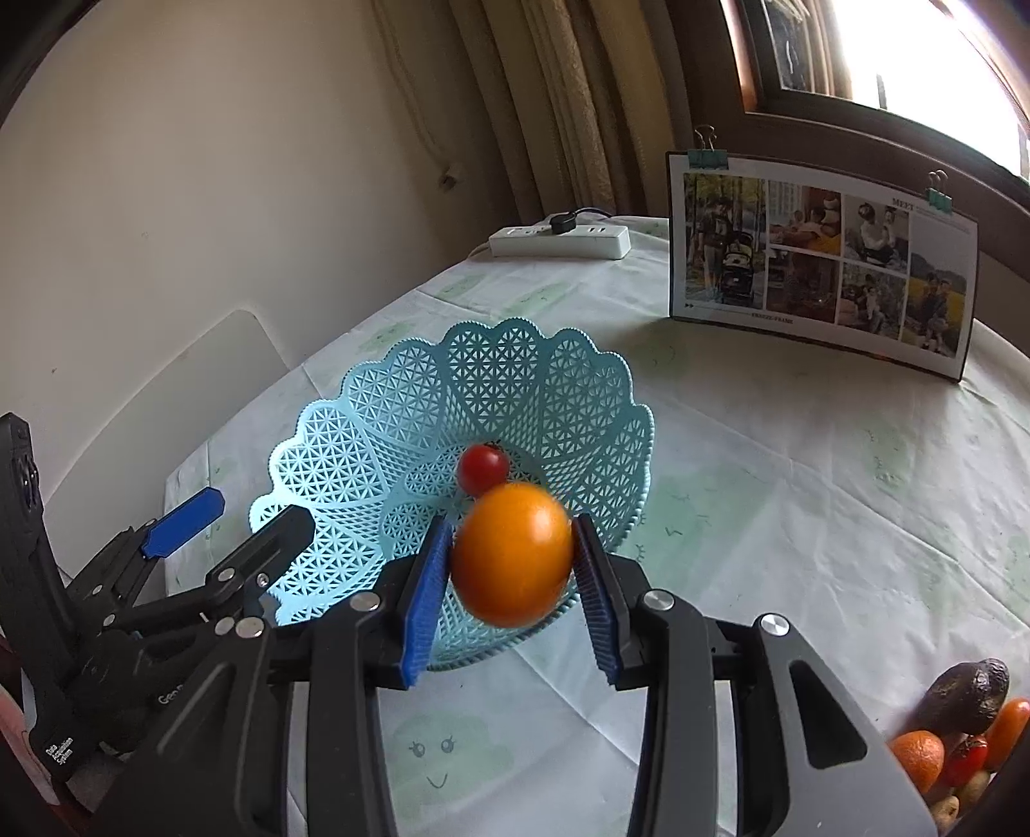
[request] please estimate depth for the basket at <361, 412>
Not visible? Then just say "not visible".
[reply] Somewhere near 25.9 centimetres.
